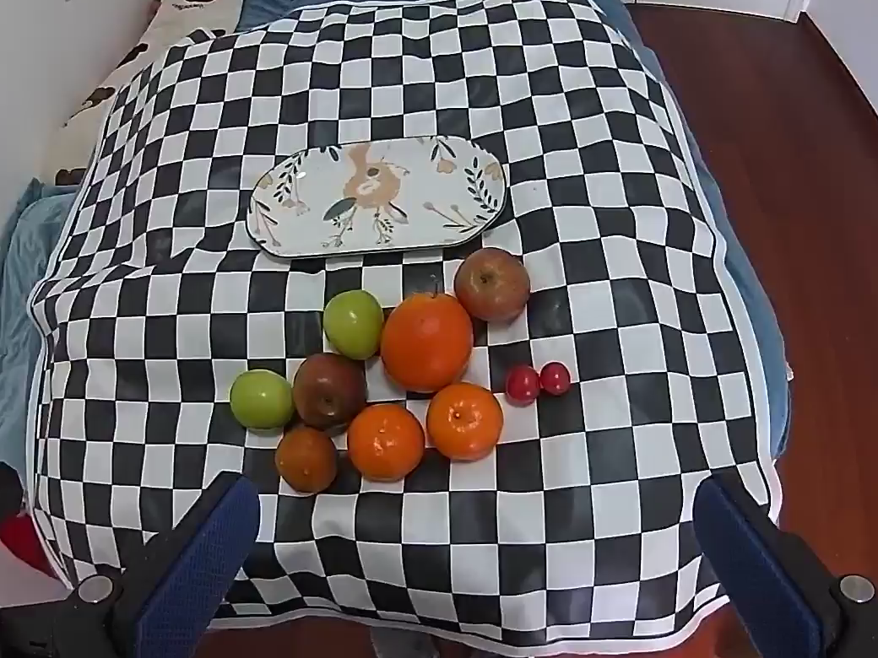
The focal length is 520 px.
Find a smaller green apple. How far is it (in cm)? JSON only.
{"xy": [354, 319], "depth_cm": 43.4}
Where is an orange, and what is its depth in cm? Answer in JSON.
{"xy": [463, 414], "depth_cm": 40.5}
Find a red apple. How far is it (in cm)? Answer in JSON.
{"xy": [490, 284], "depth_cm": 43.2}
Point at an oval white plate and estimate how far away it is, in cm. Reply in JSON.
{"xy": [435, 189], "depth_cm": 54.4}
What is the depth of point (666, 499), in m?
0.386
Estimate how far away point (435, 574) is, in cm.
38.2
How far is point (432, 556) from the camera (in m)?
0.384
